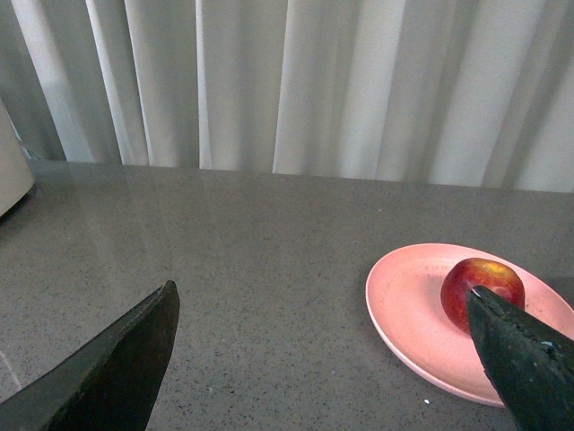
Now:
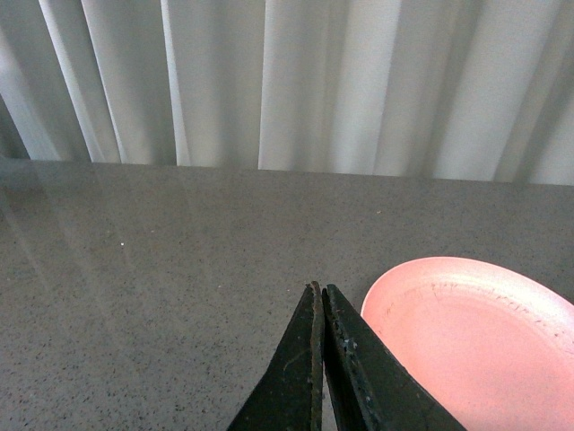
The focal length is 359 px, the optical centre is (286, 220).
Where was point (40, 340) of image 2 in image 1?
[98, 303]
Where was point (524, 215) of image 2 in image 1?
[507, 215]
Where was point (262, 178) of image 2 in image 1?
[276, 180]
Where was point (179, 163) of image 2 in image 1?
[202, 167]
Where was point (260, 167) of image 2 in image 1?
[274, 171]
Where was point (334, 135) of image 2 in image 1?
[341, 143]
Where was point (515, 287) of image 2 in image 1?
hidden
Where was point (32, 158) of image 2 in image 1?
[69, 160]
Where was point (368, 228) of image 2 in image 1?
[371, 223]
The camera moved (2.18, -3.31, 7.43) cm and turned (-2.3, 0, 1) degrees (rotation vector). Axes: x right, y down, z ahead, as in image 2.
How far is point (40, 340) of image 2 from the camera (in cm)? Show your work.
Match in image 1: (98, 303)
Lens distortion: small
With the camera's turn undone = (98, 303) rotated by (2.3, 0, -1) degrees = (101, 291)
Disparity in x = 101 - 40 = 61 px
Pixels from centre = 101 - 286 = -185 px
Depth = (focal length * move right - pixels from centre * move ahead) / disparity = (359 * 2.18 - (-185) * 7.43) / 61 = (782.62 - (-1374.55)) / 61 = 2157.17 / 61 = 35.4 cm
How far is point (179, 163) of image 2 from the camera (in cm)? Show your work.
Match in image 1: (202, 167)
Lens distortion: small
With the camera's turn undone = (202, 167) rotated by (2.3, 0, -1) degrees = (200, 154)
Disparity in x = 200 - 179 = 21 px
Pixels from centre = 200 - 286 = -86 px
Depth = (focal length * move right - pixels from centre * move ahead) / disparity = (359 * 2.18 - (-86) * 7.43) / 21 = (782.62 - (-638.98)) / 21 = 1421.6 / 21 = 67.7 cm
